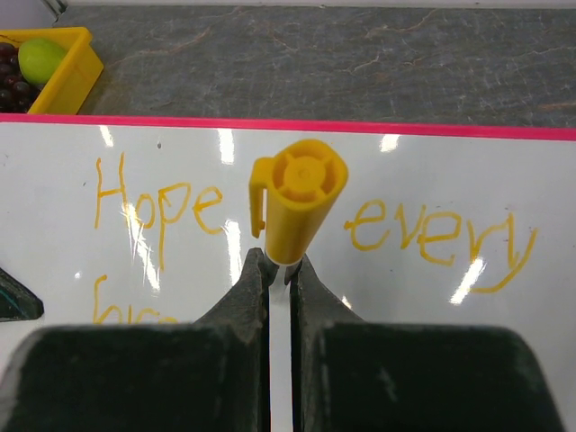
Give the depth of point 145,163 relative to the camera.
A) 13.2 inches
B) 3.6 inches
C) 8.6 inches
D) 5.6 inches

C

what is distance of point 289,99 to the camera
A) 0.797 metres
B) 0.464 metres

B

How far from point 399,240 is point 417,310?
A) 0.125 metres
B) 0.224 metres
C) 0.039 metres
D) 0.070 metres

C

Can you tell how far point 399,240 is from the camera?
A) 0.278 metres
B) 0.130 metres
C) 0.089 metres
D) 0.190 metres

D

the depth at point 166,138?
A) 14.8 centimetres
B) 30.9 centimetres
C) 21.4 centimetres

C

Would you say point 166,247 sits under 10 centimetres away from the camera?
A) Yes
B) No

B

